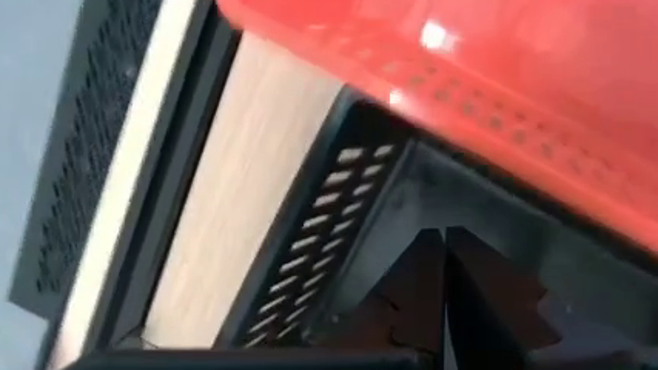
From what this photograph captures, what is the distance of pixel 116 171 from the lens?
23.7 cm

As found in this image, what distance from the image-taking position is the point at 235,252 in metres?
0.225

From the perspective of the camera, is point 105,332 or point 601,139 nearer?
point 601,139

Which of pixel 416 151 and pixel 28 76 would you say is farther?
pixel 28 76

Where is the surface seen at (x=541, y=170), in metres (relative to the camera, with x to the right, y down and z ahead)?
(0.045, -0.003, 0.101)

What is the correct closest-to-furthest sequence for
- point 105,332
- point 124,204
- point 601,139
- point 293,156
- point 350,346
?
point 350,346 → point 601,139 → point 293,156 → point 124,204 → point 105,332

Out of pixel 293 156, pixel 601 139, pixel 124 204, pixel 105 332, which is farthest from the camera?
pixel 105 332

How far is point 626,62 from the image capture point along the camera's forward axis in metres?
0.165

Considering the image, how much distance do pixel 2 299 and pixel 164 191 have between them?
1494 mm

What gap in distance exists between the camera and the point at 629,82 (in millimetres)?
165

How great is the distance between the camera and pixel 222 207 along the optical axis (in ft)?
0.724

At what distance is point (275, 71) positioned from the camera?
203 mm

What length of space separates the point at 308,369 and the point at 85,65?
60.6 centimetres

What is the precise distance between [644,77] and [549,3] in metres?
0.044

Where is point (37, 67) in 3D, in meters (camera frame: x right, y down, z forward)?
(-0.696, -0.287, 1.287)

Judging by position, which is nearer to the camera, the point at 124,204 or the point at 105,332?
the point at 124,204

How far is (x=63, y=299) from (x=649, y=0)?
29.6 centimetres

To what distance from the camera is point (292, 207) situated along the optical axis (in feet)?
0.436

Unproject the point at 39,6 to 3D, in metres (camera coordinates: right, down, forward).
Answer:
(-0.679, -0.423, 1.254)

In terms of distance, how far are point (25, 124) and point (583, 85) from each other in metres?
1.434

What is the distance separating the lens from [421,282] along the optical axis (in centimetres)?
7.7

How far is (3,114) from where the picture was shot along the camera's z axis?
1.343 meters

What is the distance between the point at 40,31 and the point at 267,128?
1.291 m
